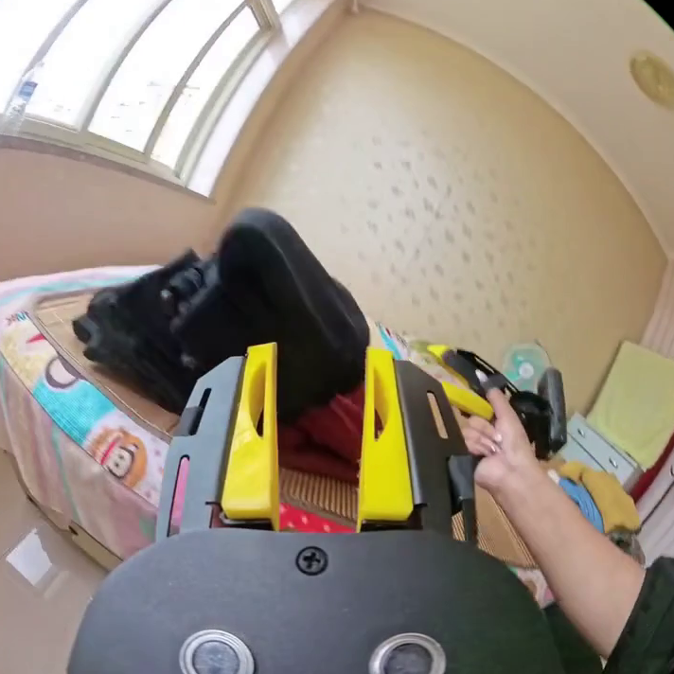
Report the depth value at pixel (428, 169). [m] Number only.
=> 2.06
Determine the distance from pixel (221, 165) to pixel (407, 201). [m] Number only.
=> 1.66
Say how far pixel (262, 186) is from pixel (451, 161). [m] Number only.
=> 1.75
Using depth, how far is pixel (337, 223) from pixel (397, 310) in m? Number only.
=> 0.95
Pixel (397, 310) — depth in m? Number only.
=> 2.42
How far does pixel (221, 165) lie from the point of view of this shot in m? Number only.
=> 1.92
Let me know the depth of pixel (407, 201). [m] Number only.
=> 2.16
